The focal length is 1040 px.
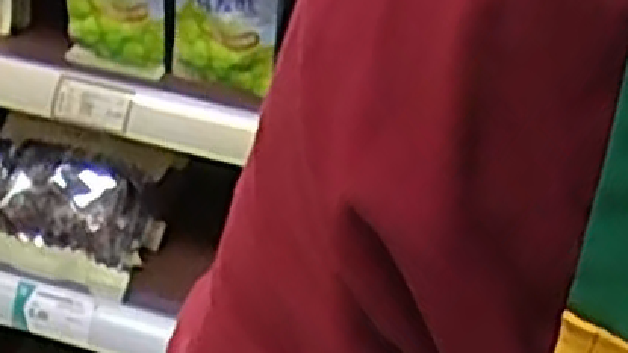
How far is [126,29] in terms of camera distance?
83.9cm

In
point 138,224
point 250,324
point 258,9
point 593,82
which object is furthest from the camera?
point 138,224

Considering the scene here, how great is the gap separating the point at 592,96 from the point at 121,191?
0.66 meters

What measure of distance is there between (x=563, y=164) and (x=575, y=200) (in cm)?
1.2

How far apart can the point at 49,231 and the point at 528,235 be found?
0.65 meters

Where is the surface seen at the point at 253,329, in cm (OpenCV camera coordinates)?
(-2.1, 5.2, 35.6)

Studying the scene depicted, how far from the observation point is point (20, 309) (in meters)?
0.85

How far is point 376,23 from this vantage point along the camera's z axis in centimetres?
27.0

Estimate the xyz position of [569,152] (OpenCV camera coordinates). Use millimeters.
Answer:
(63, -6, 263)

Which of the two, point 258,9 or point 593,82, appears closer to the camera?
point 593,82

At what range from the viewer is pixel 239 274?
354 millimetres

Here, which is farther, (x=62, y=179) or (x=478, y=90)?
(x=62, y=179)

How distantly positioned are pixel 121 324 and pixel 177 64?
220mm

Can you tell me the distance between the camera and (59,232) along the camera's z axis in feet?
2.85

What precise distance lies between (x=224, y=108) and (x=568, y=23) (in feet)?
1.92

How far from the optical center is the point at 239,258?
352 mm

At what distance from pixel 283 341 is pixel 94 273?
0.54 metres

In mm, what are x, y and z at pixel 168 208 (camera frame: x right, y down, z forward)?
(-128, 28, 916)

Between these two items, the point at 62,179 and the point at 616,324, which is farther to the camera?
the point at 62,179

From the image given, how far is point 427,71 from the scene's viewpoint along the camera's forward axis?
26.2cm

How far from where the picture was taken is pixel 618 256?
274mm

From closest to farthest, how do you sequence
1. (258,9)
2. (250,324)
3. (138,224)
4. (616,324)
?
(616,324), (250,324), (258,9), (138,224)

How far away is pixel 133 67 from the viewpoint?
84.9 centimetres
